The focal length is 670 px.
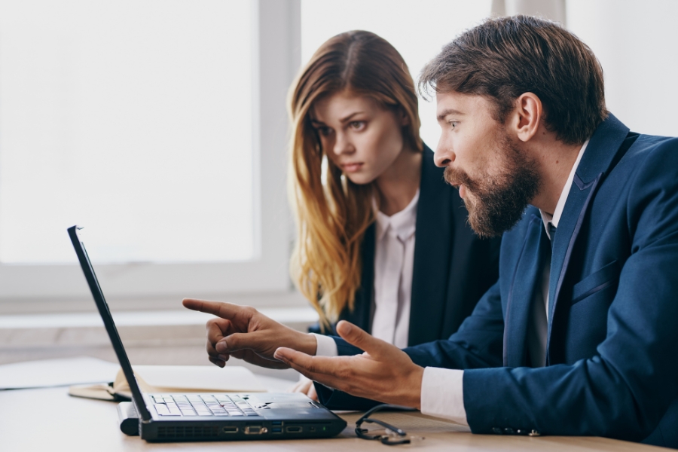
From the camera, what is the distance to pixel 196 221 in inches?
94.4

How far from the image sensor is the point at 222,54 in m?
2.43

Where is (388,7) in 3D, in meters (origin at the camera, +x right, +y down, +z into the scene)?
(0.18, -0.81, 2.46)

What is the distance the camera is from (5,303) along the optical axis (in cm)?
225

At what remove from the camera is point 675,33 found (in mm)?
1667

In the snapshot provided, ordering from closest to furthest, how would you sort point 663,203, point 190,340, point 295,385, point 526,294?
point 663,203
point 526,294
point 295,385
point 190,340

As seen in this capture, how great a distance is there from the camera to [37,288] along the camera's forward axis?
226cm

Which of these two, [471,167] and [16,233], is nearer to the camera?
[471,167]

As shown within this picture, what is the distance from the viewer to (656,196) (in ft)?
3.48

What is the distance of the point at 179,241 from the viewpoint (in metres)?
2.38

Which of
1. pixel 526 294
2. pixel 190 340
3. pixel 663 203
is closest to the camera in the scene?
pixel 663 203

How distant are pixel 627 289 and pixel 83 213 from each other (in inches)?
73.0

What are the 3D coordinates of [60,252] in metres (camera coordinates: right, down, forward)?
(-0.96, 0.09, 2.29)

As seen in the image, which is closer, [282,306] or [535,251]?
[535,251]

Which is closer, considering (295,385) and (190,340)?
(295,385)

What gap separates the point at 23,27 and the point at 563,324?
6.62ft

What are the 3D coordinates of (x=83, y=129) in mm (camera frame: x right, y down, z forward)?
(-887, -334, 2322)

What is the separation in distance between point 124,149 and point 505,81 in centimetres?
151

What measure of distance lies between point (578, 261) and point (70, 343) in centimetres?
153

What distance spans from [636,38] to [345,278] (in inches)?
41.3

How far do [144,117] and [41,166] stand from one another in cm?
38

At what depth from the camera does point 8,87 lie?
2270 millimetres

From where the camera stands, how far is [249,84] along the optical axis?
8.06ft
